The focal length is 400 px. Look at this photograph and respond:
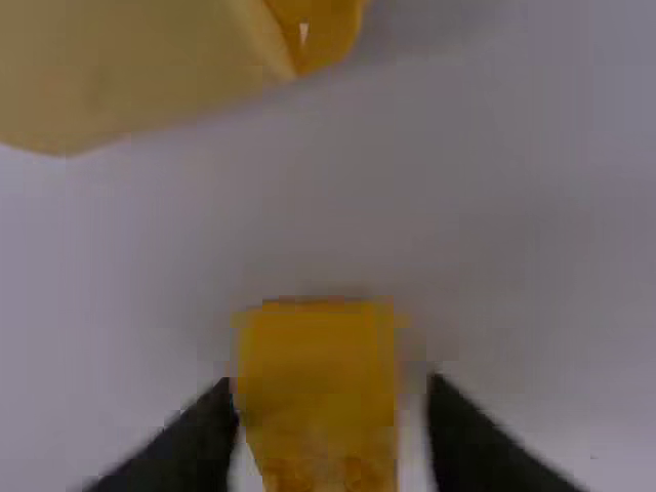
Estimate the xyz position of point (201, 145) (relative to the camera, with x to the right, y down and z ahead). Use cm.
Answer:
(-2.4, -2.0, 7.4)

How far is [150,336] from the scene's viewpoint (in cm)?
10.1

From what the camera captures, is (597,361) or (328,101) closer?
(328,101)

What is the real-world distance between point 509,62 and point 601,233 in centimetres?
3.7

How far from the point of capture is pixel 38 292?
97 mm

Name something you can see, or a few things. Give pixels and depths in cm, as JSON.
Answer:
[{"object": "smaller yellow-orange block", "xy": [320, 363], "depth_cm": 7.4}]

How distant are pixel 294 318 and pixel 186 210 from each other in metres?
0.03

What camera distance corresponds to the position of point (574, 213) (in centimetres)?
7.4

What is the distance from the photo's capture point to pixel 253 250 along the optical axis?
0.278 feet

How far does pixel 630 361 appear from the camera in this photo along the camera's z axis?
3.55 inches

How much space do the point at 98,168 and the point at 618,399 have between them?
128 mm

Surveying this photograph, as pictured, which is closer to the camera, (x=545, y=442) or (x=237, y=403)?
(x=237, y=403)

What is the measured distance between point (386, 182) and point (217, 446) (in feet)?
0.20

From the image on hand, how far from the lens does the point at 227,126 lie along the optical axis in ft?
0.24

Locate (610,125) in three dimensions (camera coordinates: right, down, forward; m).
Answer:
(0.046, -0.021, 0.066)

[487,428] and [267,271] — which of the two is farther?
[267,271]

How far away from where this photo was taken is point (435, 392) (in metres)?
0.09

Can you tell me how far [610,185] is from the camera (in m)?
0.07
